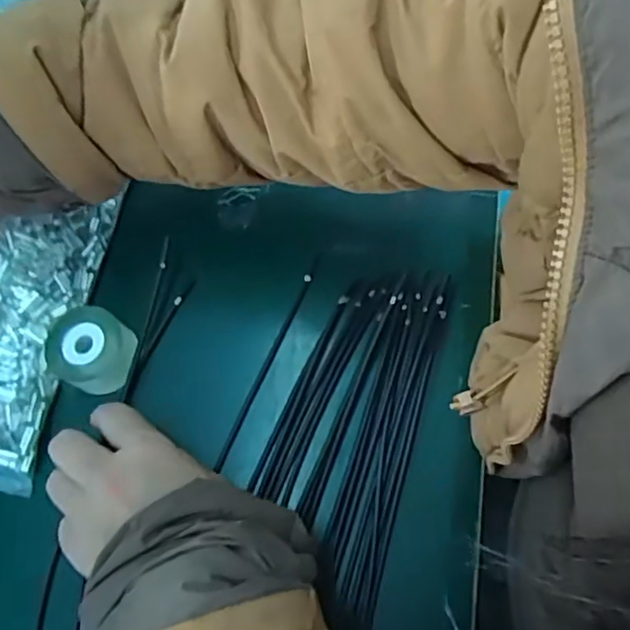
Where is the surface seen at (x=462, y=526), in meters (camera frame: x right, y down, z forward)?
(0.086, 0.123, 0.359)

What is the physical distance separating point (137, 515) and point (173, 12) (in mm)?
240

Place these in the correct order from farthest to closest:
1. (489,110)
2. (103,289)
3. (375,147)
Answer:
(103,289), (375,147), (489,110)

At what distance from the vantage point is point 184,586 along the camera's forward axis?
247mm

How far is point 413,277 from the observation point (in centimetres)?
41.2

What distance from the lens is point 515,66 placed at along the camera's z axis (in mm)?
231

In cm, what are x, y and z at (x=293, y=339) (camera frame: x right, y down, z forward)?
(-1.4, 1.6, 40.4)

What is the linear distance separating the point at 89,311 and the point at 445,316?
8.91 inches

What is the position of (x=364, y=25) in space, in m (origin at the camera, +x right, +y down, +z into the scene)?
(0.020, -0.117, 0.250)

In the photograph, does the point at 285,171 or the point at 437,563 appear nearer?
the point at 285,171

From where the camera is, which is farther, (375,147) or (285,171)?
(285,171)

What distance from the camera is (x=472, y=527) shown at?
1.178 feet

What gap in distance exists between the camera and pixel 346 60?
0.844ft

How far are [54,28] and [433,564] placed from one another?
348 mm

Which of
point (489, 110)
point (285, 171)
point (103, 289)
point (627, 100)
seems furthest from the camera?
point (103, 289)

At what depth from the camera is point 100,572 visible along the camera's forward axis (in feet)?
0.928

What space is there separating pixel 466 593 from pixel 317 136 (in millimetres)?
262

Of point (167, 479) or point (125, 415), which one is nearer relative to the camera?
point (167, 479)

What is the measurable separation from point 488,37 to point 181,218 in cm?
26.2

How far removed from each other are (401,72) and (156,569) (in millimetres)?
233

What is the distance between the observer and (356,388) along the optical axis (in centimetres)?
39.1

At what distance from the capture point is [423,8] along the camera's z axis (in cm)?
24.3

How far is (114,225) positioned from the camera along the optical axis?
42.9 cm
